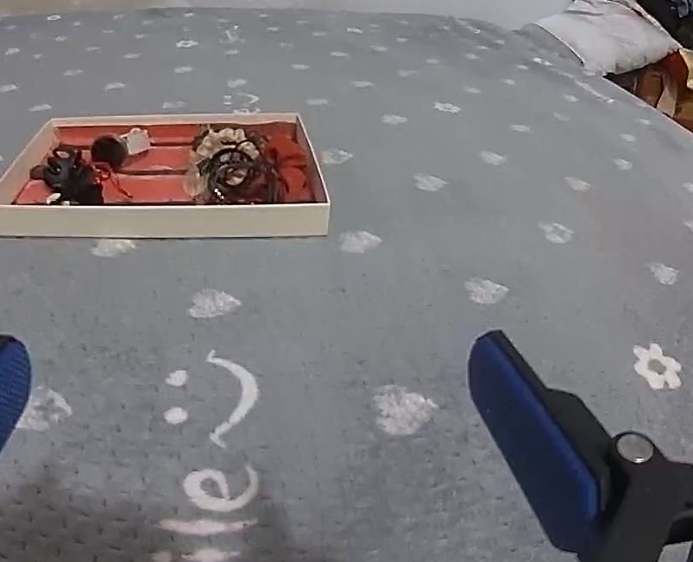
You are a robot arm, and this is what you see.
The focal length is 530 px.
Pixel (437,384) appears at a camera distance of 13.8 in.
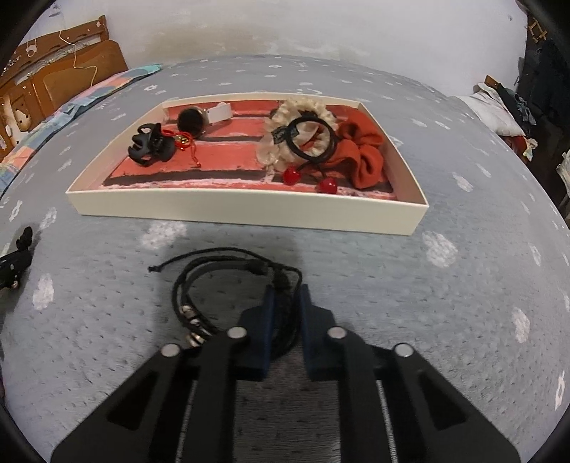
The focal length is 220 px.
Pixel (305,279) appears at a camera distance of 5.2 in.
